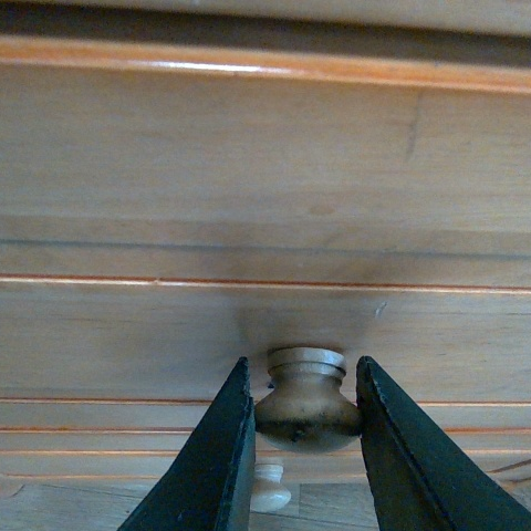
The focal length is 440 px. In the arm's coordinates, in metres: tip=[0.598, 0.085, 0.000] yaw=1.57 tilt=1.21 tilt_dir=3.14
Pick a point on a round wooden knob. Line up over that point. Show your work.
Round wooden knob: pixel (308, 408)
Going straight down, the gripper lands at: (293, 369)
Error right in the picture ≈ 0.002 m
Error up in the picture ≈ -0.012 m
Picture right, in the arm's axes = (cos(yaw), sin(yaw)) = (cos(1.57), sin(1.57)) = (0.001, 1.000)
Picture up, in the arm's axes = (-sin(yaw), cos(yaw)) = (-1.000, 0.001)
Move = error right * picture right + error up * picture up = 0.002 * (0.001, 1.000) + (-0.012) * (-1.000, 0.001) = (0.012, 0.002) m
New position = tip + move = (0.598, 0.085) + (0.012, 0.002) = (0.610, 0.087) m
Length of the move = sqrt(0.012^2 + 0.002^2) = 0.012 m
Already lined up (within 0.02 m)? 0.012 < 0.02, so yes
